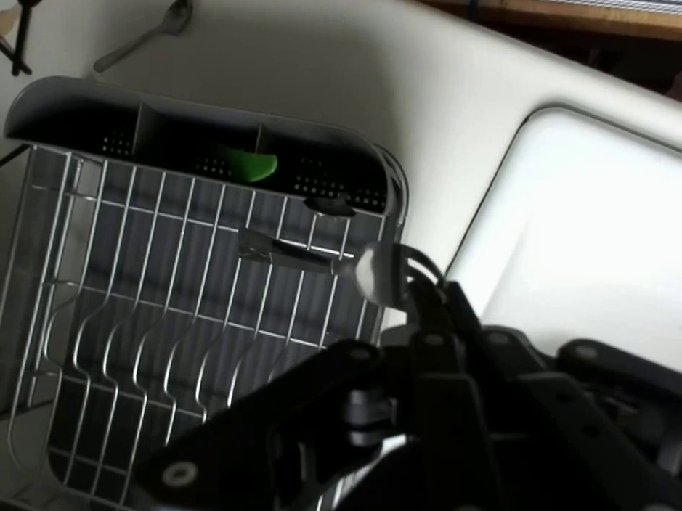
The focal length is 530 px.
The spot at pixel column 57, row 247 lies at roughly 50.7 centimeters from the camera.
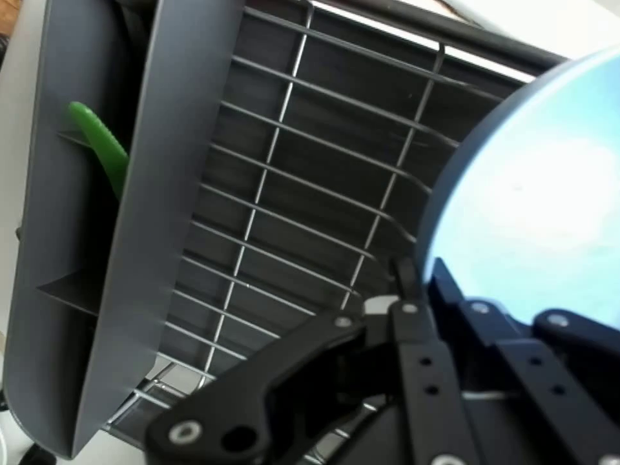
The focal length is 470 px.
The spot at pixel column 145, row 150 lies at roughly 24.7 centimeters from the camera.
